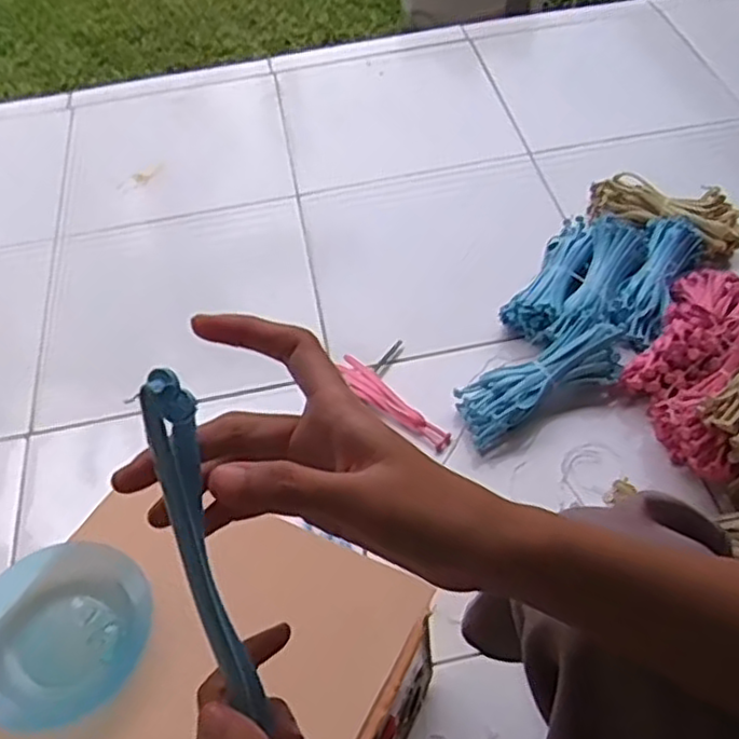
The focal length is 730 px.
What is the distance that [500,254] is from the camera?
122.9 centimetres

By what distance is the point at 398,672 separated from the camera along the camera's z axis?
0.48 m

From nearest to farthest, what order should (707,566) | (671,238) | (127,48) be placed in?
(707,566) → (671,238) → (127,48)

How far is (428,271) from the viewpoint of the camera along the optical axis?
1305mm

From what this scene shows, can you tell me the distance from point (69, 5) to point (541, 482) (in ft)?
6.59

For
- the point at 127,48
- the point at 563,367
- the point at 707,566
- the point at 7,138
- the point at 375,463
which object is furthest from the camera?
the point at 127,48

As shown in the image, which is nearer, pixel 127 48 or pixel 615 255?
pixel 615 255

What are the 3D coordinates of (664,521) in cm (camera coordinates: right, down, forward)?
(16.2, 8.4, 39.4)

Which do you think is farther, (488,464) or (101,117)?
(101,117)

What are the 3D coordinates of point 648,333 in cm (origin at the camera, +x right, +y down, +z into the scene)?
(35.2, -4.4, 91.5)

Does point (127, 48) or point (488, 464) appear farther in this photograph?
point (127, 48)

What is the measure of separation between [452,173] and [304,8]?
1147 mm

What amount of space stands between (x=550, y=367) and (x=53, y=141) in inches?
39.57

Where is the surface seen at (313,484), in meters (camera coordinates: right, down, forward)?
(-0.019, 0.039, 0.247)

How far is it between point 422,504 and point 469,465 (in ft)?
2.09

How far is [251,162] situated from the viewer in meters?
1.34

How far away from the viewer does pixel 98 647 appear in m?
0.51

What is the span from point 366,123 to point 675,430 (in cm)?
94.7

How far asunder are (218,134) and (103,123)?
201 mm

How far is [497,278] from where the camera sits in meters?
1.27

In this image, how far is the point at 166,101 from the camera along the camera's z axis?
4.451ft

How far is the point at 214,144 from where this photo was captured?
133.3cm

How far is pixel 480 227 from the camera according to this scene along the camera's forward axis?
121.0 centimetres
